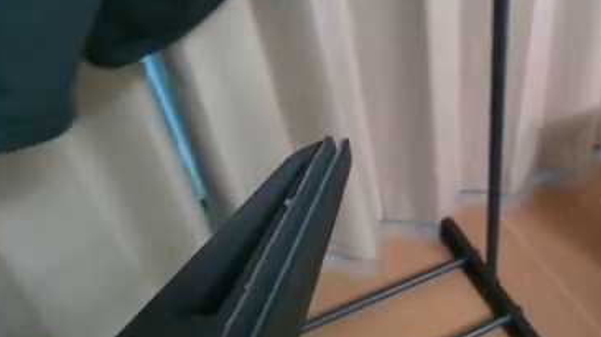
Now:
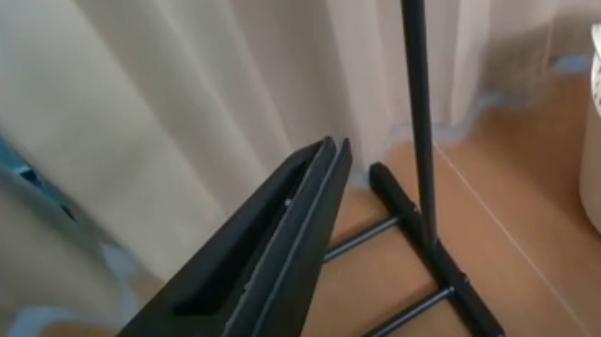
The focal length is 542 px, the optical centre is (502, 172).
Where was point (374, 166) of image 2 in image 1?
[445, 220]
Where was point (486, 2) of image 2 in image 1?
[543, 89]
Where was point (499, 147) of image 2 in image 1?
[550, 212]
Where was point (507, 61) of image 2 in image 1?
[559, 141]
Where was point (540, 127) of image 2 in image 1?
[585, 198]
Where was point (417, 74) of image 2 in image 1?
[497, 114]
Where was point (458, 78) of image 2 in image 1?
[518, 148]
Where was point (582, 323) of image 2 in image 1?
out of view
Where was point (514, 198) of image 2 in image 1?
[562, 252]
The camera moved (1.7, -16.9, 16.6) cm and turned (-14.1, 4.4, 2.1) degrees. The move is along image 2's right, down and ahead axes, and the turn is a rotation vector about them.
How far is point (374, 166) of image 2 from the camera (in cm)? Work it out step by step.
In image 1: (445, 220)
Lens distortion: small
With the camera's turn undone = (445, 220) rotated by (14.1, -4.4, -2.1) degrees = (401, 88)
Shift in y = 88 − 166 = -78 px
Pixels from centre = 88 − 172 = -84 px
Depth = (focal length × move down − pixels from centre × move ahead) / shift = (542 × (-16.9) − (-84) × 16.6) / (-78) = (-9159.8 − (-1394.4)) / (-78) = -7765.4 / (-78) = 99.6 cm
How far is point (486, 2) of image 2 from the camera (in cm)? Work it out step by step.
In image 1: (543, 89)
Lens distortion: small
With the camera's turn undone = (543, 89) rotated by (14.1, -4.4, -2.1) degrees = (497, -56)
Shift in y = -56 − 2 = -58 px
Pixels from centre = -56 − 172 = -228 px
Depth = (focal length × move down − pixels from centre × move ahead) / shift = (542 × (-16.9) − (-228) × 16.6) / (-58) = (-9159.8 − (-3784.8)) / (-58) = -5375 / (-58) = 92.7 cm
